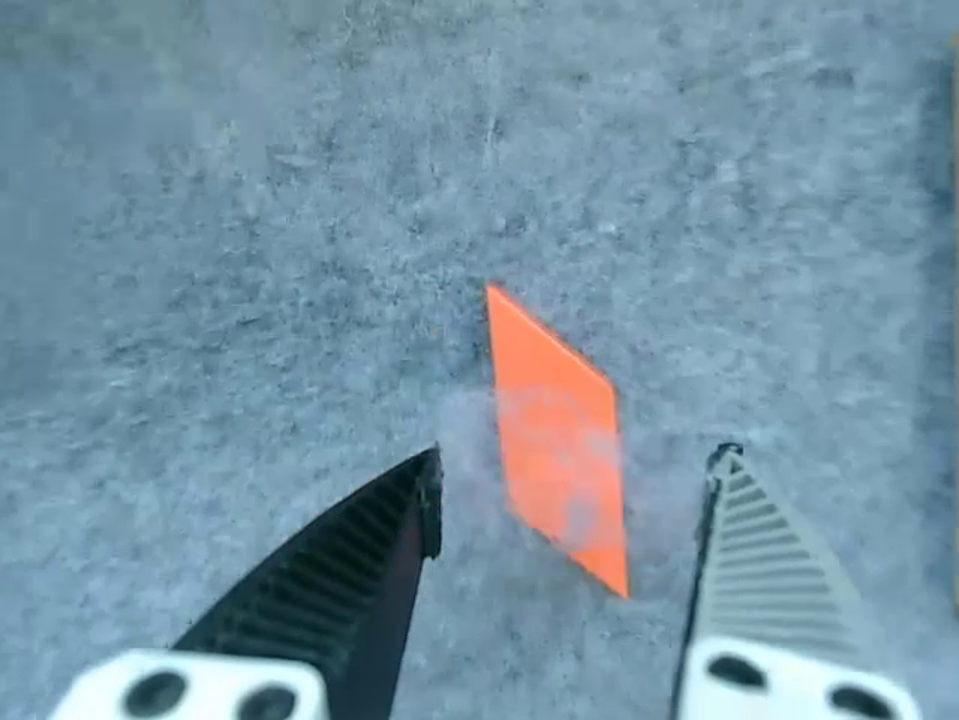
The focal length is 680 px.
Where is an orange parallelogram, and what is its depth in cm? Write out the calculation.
Position in the image: (559, 438)
Endpoints: (501, 446), (620, 435)
Apparent size = sqrt((620 - 501)^2 + (446 - 435)^2) = 120 px
Actual size ≈ 2.7 cm
Depth = focal length * actual size / apparent size = 680 * 2.7 / 120 = 15.3 cm
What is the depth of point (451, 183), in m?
0.145
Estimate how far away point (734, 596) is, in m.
0.085
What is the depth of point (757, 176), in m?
0.138
